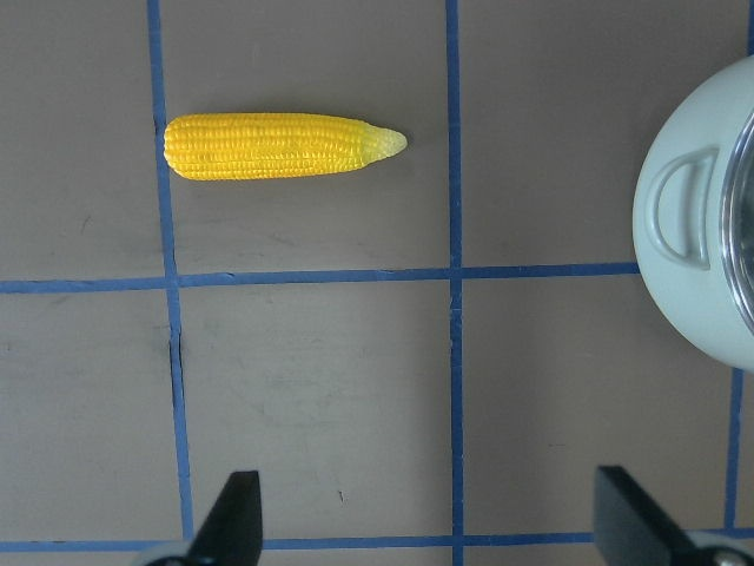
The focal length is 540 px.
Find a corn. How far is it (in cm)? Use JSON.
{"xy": [207, 146], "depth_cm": 40.7}
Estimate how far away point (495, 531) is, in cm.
48.4
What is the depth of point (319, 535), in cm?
48.7
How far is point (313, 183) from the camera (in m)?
0.46
